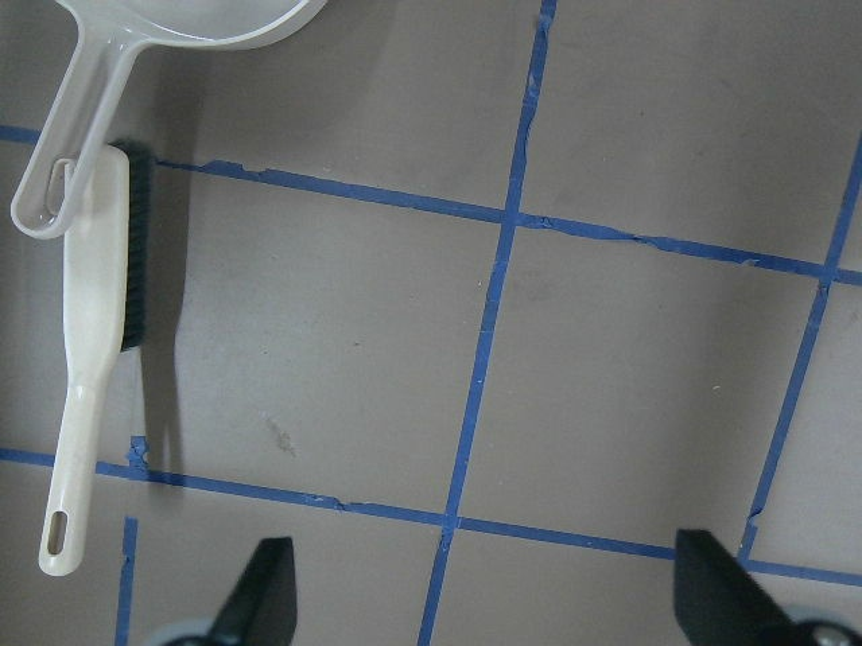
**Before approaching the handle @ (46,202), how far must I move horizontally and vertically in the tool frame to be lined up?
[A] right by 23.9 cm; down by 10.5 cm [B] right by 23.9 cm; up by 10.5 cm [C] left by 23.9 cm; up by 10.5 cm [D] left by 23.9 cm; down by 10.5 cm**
C

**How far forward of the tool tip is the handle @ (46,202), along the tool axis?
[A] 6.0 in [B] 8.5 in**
B

